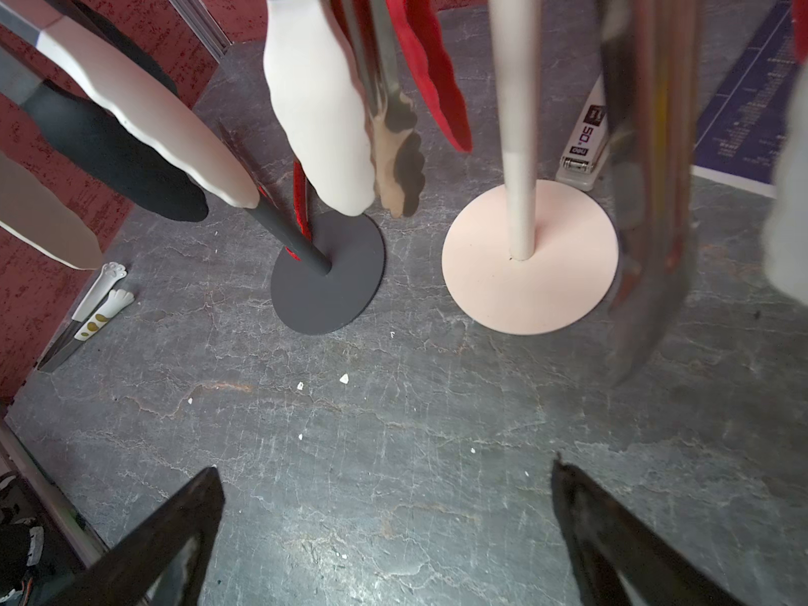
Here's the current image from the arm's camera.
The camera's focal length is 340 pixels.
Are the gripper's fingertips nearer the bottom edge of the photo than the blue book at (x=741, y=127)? Yes.
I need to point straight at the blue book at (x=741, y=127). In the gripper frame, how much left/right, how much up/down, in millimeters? It's 273 millimeters right and 80 millimeters up in the gripper's frame.
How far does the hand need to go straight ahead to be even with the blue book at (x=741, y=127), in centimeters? Something like 22.8 centimeters.
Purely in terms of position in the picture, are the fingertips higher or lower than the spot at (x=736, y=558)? The fingertips are higher in the picture.
